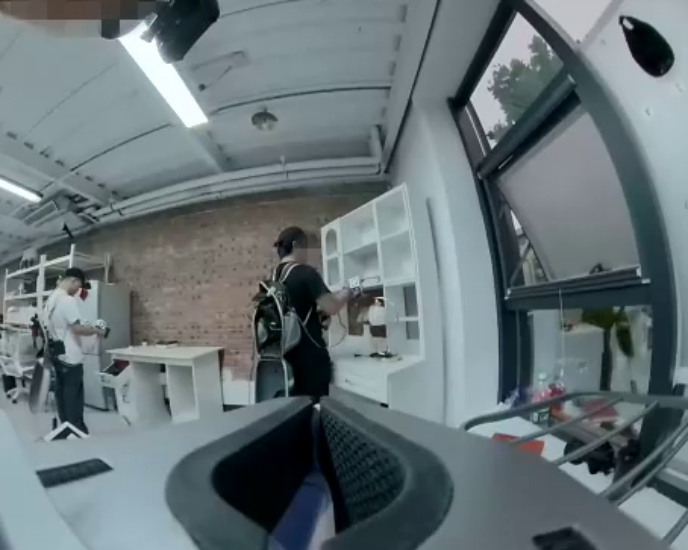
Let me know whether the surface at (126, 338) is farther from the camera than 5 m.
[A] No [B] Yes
A
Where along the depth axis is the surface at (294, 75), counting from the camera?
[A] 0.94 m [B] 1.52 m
B
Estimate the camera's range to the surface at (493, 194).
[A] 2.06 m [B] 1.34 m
B
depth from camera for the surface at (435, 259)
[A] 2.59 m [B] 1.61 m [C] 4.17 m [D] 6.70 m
B
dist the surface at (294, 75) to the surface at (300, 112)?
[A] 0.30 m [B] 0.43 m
B
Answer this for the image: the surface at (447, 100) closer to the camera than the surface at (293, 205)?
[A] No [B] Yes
B
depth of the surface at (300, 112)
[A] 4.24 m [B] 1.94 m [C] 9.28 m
B
